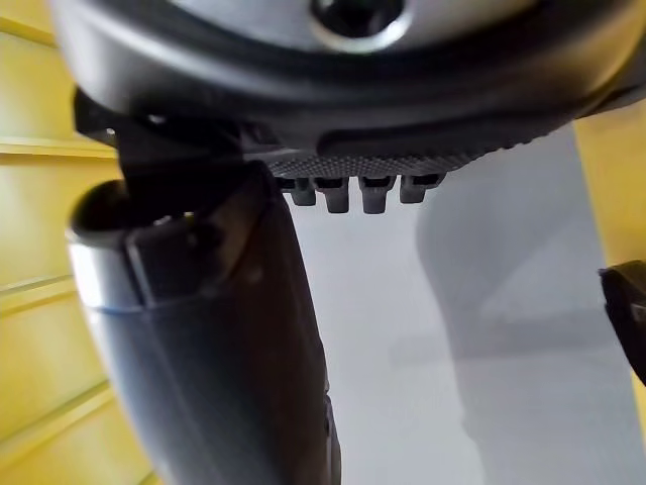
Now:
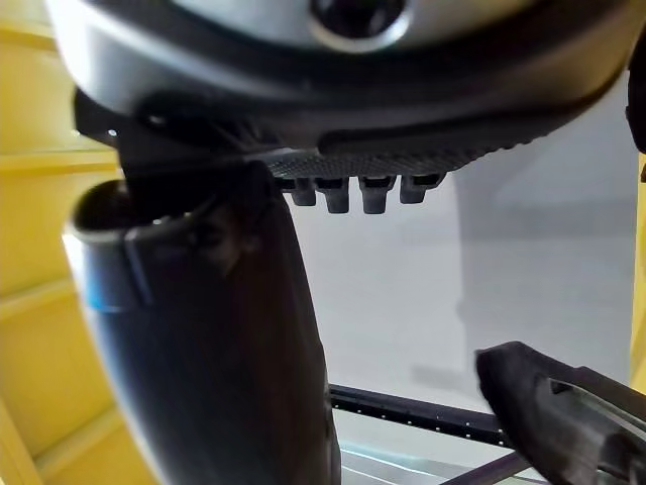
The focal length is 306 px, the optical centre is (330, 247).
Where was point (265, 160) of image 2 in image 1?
on the gripper
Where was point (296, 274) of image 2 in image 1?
on the gripper
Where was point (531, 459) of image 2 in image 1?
moved
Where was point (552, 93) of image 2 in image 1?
on the gripper
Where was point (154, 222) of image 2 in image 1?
on the gripper
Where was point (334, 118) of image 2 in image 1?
on the gripper
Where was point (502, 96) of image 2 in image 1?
on the gripper
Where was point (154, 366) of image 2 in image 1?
on the gripper
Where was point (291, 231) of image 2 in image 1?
on the gripper
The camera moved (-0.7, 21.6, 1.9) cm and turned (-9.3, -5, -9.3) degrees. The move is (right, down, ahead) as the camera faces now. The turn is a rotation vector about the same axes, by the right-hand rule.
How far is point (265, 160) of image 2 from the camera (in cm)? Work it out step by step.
In image 1: it moves with the camera, so can't triangulate
Depth by eye ≈ 7.2 cm
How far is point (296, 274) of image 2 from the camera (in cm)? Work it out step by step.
In image 1: it moves with the camera, so can't triangulate
Depth by eye ≈ 6.5 cm
